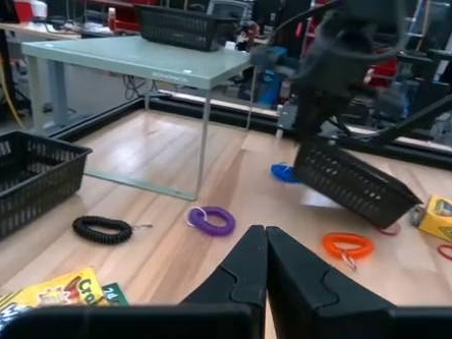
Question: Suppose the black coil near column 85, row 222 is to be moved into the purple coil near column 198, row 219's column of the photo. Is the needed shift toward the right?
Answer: yes

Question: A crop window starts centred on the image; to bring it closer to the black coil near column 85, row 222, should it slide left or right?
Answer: left

